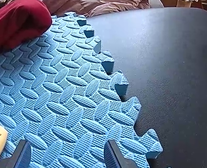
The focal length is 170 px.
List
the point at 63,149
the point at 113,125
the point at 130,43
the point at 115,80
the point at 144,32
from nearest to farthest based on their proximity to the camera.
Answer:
the point at 63,149
the point at 113,125
the point at 115,80
the point at 130,43
the point at 144,32

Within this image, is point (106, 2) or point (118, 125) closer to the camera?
point (118, 125)

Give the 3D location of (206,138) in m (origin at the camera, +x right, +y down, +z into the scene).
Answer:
(0.124, 0.059, 0.169)

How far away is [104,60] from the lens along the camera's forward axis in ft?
0.814

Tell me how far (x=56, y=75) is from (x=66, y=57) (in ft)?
0.131

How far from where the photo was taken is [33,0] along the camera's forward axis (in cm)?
24.4

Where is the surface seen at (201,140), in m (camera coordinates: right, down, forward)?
(0.115, 0.059, 0.168)

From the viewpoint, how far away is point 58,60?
247mm

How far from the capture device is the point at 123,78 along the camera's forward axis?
0.736 feet

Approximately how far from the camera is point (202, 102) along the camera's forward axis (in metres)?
0.205

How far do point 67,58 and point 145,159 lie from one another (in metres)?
0.174

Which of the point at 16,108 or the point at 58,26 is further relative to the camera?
the point at 58,26

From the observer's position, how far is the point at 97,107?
0.194 meters

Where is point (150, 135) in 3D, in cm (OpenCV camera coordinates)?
(5.1, 5.2, 17.1)

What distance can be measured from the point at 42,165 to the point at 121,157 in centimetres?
9.1

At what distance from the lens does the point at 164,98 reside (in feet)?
0.675

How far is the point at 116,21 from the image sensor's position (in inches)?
13.76

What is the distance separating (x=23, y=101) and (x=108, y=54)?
0.138m

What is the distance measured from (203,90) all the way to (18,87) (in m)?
0.259

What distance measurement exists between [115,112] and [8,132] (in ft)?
0.405

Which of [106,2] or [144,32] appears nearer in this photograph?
[144,32]

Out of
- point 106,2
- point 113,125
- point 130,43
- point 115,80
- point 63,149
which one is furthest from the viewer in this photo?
point 106,2

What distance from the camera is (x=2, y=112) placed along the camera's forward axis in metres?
0.184
